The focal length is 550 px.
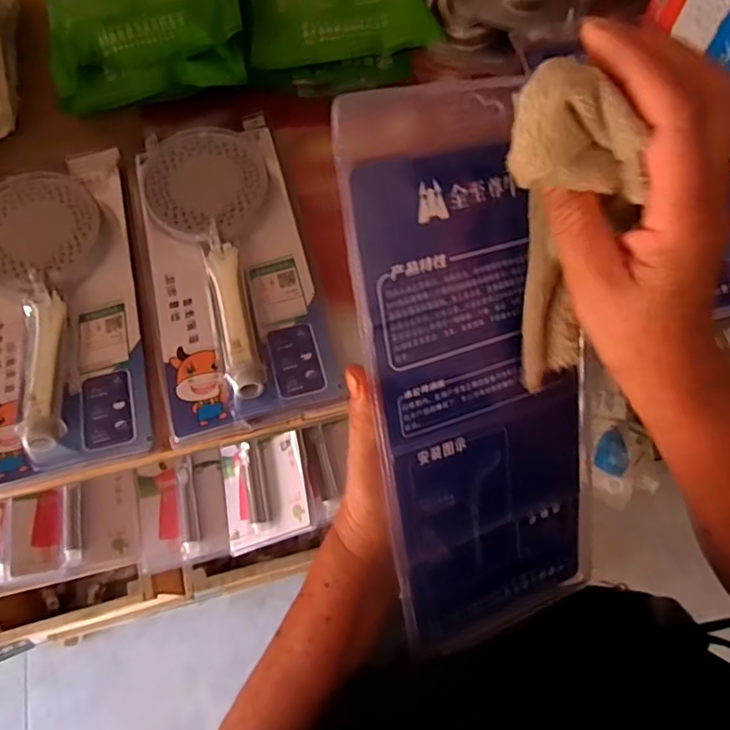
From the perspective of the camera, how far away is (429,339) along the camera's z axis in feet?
0.91

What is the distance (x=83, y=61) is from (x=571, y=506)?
0.54 metres

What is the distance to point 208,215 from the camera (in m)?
0.46

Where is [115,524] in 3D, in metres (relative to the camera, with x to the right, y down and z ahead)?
(-0.393, 0.251, 0.861)

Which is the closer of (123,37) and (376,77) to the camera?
(123,37)

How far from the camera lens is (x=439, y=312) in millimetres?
276

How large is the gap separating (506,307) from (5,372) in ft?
1.28

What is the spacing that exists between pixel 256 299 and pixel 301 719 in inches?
11.58

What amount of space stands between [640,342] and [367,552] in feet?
0.61

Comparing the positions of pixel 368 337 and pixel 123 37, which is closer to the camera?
pixel 368 337

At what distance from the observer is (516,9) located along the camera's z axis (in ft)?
1.80

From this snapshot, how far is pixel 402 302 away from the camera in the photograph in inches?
10.43

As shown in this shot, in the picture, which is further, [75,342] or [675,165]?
[75,342]

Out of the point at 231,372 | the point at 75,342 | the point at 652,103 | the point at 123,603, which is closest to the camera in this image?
the point at 652,103

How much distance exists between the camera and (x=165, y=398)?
417mm

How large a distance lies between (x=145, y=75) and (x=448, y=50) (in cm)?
31.6

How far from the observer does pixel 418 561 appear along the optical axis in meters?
0.31

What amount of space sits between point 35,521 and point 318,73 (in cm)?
73.2

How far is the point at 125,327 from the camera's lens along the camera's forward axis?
45.0cm

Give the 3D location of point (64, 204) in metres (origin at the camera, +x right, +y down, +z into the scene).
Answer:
(-0.260, -0.139, 0.473)

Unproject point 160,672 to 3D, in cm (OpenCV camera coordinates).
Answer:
(-51.8, 77.9, 138.6)

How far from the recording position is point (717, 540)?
293 mm

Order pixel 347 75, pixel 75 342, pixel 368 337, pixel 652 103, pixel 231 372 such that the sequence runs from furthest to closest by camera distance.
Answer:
pixel 347 75 → pixel 75 342 → pixel 231 372 → pixel 368 337 → pixel 652 103
